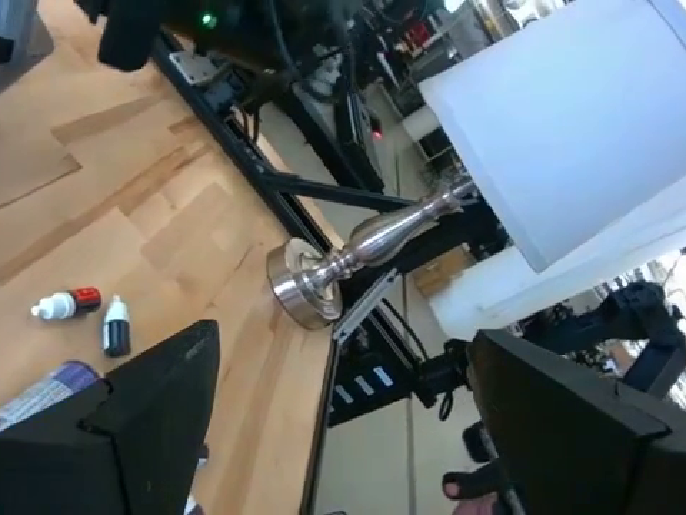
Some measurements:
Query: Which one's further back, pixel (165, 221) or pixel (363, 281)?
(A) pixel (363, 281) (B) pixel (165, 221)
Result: A
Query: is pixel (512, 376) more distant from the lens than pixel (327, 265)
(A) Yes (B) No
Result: B
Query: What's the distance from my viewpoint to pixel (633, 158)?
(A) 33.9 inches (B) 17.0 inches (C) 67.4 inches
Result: B
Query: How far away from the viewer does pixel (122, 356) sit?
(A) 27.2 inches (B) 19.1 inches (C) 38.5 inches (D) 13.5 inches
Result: D
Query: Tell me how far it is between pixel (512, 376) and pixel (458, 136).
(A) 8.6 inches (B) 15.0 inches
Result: B
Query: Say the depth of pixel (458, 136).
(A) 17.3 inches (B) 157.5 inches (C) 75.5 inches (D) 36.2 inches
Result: A
